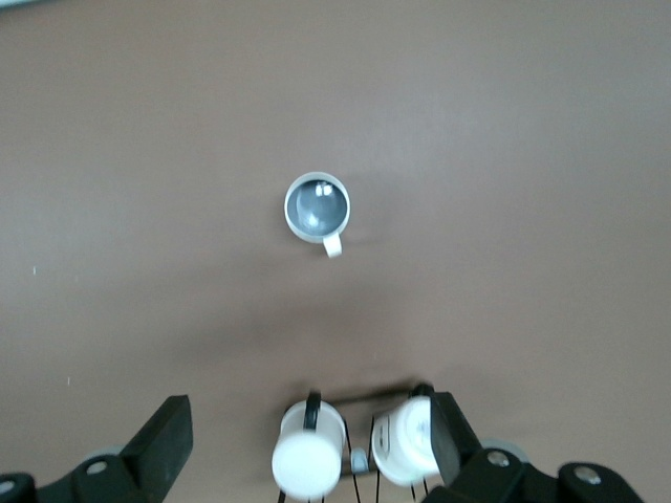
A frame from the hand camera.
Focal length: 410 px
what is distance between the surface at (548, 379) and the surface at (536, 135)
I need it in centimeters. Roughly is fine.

38cm

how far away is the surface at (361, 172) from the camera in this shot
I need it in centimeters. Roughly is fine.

59cm

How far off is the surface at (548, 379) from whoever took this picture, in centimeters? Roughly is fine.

64cm

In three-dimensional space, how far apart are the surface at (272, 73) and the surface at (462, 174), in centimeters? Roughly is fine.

31cm

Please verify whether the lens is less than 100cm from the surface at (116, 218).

yes

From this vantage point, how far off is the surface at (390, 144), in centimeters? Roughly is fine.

58cm

